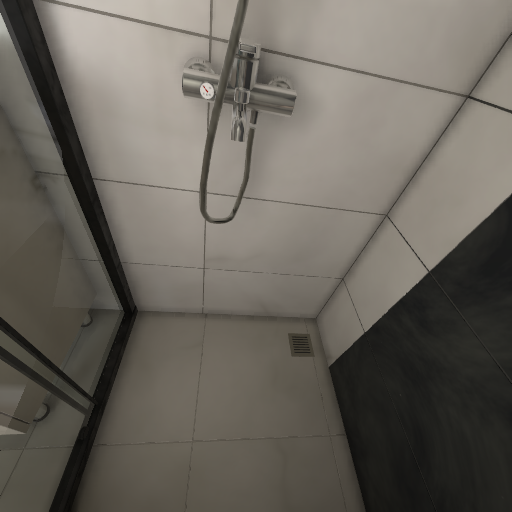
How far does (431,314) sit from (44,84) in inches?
34.23

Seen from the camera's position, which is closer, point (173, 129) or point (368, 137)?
point (173, 129)

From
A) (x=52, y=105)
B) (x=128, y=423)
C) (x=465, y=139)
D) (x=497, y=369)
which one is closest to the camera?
(x=497, y=369)

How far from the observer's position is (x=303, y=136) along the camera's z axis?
0.520 m

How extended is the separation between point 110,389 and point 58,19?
0.908 metres

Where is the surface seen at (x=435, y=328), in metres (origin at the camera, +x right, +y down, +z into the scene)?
(0.390, 0.157, 0.510)

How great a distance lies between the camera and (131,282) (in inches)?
33.31

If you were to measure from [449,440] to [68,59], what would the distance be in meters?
0.999

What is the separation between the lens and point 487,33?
0.414 meters

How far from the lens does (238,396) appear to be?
0.820m

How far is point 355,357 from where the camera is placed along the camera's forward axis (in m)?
0.780

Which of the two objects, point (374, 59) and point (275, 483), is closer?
point (374, 59)

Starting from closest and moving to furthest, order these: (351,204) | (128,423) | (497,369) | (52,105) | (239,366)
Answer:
(497,369), (52,105), (351,204), (128,423), (239,366)

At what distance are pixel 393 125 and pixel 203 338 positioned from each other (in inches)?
35.79

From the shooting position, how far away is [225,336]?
964mm

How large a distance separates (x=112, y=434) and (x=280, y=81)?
1005 mm

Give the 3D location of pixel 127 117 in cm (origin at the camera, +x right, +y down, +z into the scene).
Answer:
(-26.1, -28.1, 47.6)

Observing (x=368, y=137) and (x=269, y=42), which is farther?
(x=368, y=137)

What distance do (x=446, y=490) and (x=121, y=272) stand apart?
96.6 centimetres

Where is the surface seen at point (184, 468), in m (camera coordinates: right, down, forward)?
(-0.204, 0.606, 0.670)

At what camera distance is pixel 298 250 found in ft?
2.543

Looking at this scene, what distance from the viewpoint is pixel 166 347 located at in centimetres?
89.3

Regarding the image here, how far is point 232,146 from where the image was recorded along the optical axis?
0.528 meters
